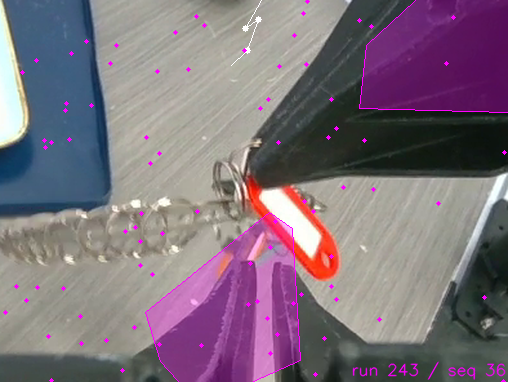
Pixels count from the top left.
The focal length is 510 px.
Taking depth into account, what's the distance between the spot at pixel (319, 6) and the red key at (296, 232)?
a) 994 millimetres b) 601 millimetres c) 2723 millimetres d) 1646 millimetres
b
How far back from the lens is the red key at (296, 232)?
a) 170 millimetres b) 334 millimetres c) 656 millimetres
a
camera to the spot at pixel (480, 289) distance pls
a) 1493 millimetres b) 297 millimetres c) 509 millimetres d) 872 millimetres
c
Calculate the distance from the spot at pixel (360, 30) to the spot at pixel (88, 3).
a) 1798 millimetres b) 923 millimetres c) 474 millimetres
c
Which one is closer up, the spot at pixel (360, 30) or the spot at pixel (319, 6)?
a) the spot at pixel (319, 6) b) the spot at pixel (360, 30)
b
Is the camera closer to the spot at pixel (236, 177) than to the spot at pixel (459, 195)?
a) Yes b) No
a
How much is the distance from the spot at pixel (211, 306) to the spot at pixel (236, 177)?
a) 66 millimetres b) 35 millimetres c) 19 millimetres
a
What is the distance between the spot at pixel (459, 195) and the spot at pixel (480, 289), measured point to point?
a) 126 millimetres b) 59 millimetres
a
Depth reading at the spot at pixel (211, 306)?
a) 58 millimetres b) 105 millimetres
b
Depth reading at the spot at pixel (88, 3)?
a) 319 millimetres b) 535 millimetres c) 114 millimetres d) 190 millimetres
b
